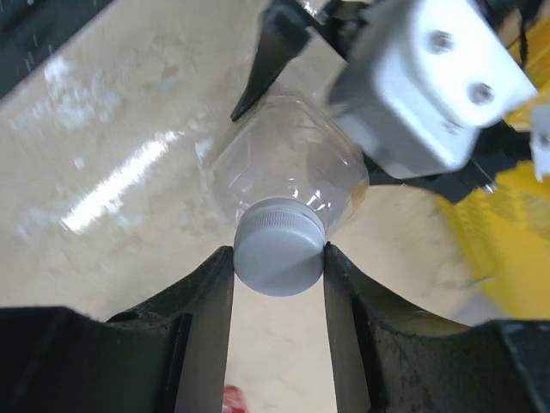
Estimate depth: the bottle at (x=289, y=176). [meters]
0.179 m.
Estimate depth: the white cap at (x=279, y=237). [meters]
0.134 m.
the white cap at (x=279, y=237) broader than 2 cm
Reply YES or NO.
YES.
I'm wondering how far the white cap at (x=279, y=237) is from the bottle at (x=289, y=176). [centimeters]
5.3 cm.
